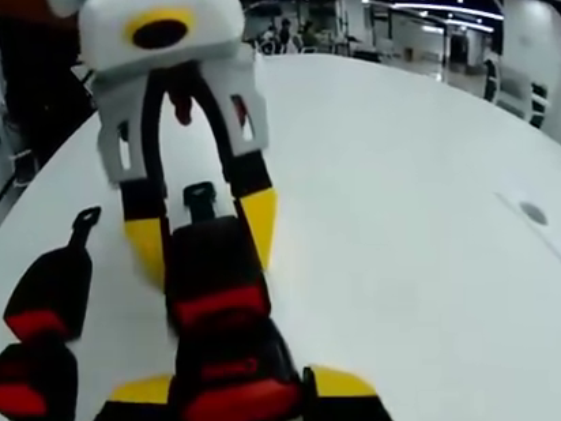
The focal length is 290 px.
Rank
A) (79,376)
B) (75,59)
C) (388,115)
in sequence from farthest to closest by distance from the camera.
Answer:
(75,59) > (388,115) > (79,376)

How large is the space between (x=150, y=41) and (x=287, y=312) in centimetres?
14.5

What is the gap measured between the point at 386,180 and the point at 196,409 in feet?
0.82

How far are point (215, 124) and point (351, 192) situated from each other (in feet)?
0.46

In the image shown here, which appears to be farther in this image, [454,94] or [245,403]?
[454,94]

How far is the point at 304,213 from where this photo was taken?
0.23 m

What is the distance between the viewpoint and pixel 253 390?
0.298 feet

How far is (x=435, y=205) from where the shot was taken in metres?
0.23

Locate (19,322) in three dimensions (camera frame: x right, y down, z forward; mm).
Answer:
(-148, 60, 104)

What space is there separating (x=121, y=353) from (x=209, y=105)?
147mm

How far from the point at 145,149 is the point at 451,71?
242.01 inches

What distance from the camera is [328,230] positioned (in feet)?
0.68

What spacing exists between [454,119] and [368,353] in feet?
1.76

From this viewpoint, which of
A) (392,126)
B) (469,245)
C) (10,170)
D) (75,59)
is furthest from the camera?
(10,170)

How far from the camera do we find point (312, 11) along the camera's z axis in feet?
16.55

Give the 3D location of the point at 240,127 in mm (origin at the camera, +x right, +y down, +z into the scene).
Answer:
(-21, -46, 152)

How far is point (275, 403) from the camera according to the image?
0.09 m

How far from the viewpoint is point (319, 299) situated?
157 mm

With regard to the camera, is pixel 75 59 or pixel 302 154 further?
pixel 75 59

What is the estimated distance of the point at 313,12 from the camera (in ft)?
16.59

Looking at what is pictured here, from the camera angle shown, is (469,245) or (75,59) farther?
(75,59)

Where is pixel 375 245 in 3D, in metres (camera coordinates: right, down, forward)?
(0.067, 0.023, 0.192)

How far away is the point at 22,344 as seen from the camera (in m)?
0.10
